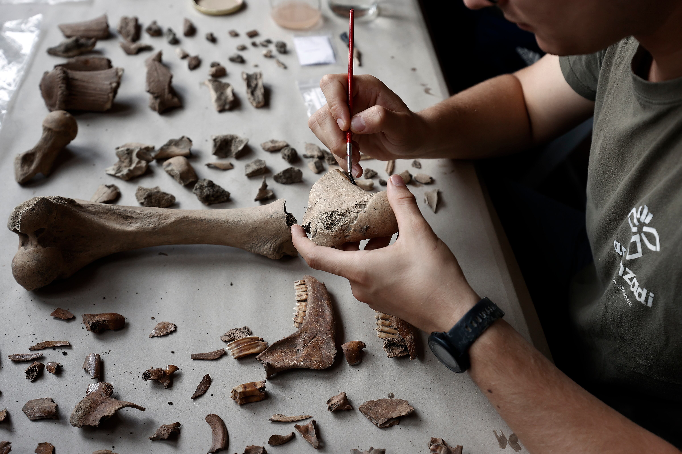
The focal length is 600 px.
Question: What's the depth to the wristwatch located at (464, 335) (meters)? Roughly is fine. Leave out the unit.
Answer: 0.48

